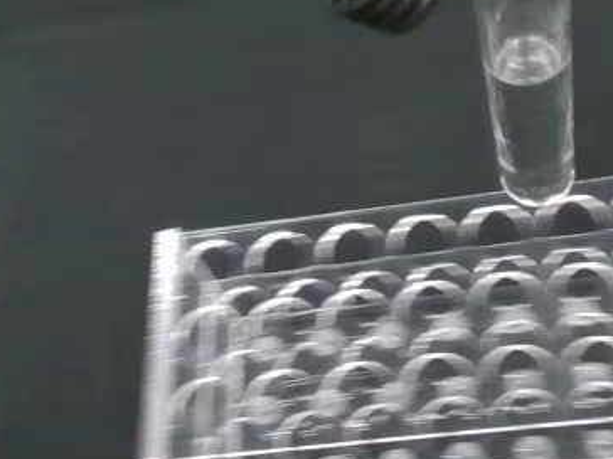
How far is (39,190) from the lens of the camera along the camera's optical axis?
467 mm

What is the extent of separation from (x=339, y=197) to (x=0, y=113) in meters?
0.178

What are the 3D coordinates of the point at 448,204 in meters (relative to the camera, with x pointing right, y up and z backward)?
(0.056, 0.010, -0.404)

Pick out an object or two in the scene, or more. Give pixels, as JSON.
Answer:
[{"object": "upright glass test tube", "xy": [529, 98]}]

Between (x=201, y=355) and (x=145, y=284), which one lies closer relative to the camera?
(x=201, y=355)

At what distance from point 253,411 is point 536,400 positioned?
0.101 meters

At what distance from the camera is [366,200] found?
1.385 feet

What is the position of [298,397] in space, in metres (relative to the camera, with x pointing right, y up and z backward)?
(-0.003, -0.061, -0.379)

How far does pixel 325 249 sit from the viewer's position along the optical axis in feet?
1.310

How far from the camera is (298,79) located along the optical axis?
18.24 inches

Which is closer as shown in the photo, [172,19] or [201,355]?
[201,355]

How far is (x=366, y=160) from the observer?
0.433 metres

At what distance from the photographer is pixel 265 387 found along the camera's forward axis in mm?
383

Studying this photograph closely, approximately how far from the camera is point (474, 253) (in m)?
0.391

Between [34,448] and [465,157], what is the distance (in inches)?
8.01

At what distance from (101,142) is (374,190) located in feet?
0.437

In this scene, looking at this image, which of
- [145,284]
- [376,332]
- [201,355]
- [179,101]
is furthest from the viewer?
[179,101]

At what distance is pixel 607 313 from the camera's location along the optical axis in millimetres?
369
